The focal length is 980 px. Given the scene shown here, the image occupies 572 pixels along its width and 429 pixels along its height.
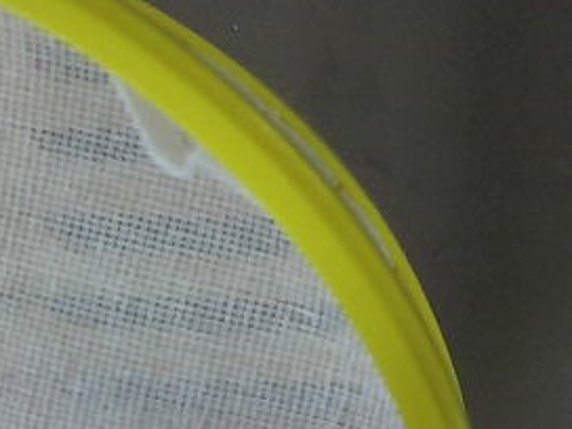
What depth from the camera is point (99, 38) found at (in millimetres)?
128

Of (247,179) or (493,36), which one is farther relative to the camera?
(493,36)

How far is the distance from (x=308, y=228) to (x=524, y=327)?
0.23m

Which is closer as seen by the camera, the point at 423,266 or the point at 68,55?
the point at 68,55

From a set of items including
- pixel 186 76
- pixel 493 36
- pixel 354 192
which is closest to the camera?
pixel 186 76

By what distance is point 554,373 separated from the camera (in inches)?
13.57

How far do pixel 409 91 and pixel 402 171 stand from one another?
28 millimetres

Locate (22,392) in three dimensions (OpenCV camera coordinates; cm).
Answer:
(-4.5, 3.0, 17.2)

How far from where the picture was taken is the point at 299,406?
0.541ft

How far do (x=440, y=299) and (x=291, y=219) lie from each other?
22.4 centimetres

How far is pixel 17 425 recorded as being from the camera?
173 mm

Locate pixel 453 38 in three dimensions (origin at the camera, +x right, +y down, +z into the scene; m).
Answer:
(0.057, -0.060, 0.332)

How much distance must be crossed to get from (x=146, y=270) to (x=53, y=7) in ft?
0.17

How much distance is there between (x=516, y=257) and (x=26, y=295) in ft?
0.69

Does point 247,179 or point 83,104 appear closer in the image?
point 247,179

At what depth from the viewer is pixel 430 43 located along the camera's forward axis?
1.093 feet

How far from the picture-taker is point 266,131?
130 millimetres

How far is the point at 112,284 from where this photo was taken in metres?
0.17

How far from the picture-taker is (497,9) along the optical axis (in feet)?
1.08

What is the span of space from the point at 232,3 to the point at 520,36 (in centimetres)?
9.8

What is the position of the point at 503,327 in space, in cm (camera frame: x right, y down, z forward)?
(7.8, 4.0, 34.4)

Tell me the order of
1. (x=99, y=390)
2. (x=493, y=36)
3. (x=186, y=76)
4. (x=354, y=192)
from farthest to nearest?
(x=493, y=36), (x=99, y=390), (x=354, y=192), (x=186, y=76)

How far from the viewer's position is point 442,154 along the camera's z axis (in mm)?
338
